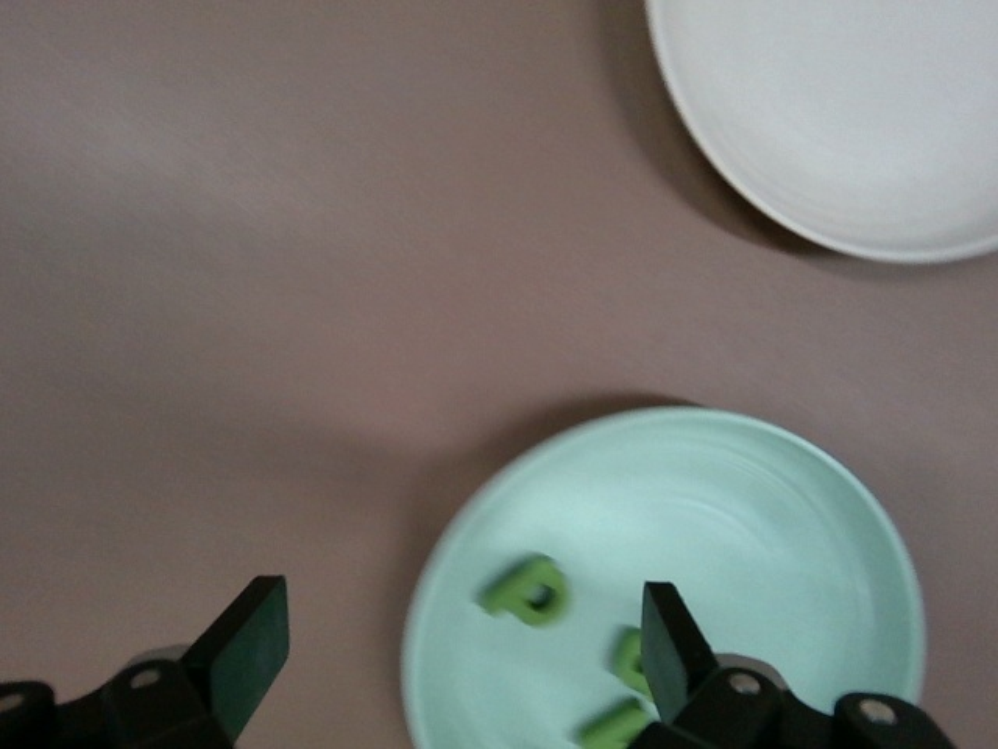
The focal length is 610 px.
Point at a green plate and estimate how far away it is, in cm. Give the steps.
Position in the image: (714, 503)
Opposite edges: (411, 605), (898, 538)
Size in pixels = sqrt((898 - 411)**2 + (605 - 538)**2) = 492 px
True size ~ 18.4 cm
Depth = focal length * true size / size in pixels = 610 * 18.4 / 492 = 22.8 cm
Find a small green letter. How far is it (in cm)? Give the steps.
Position in the image: (532, 592)
Opposite edges: (508, 572), (547, 623)
Size in pixels = sqrt((547 - 508)**2 + (623 - 572)**2) = 64 px
True size ~ 2.6 cm
Depth = focal length * true size / size in pixels = 610 * 2.6 / 64 = 24.8 cm
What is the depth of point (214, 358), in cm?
22.9
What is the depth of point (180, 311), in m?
0.226
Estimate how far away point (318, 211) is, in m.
0.225
